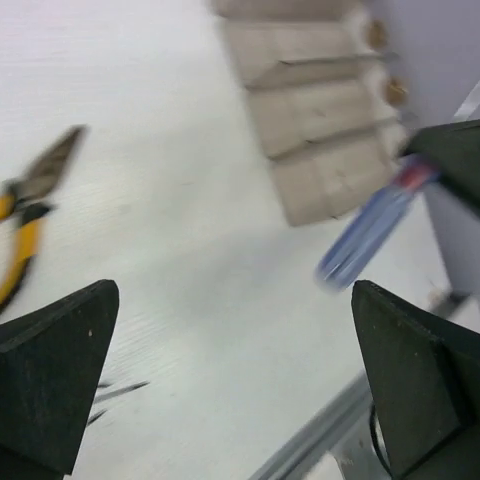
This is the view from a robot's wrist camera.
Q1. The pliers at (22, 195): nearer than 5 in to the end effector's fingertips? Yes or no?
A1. No.

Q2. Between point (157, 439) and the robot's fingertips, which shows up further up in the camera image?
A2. The robot's fingertips.

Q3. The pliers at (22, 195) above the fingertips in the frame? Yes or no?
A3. Yes.

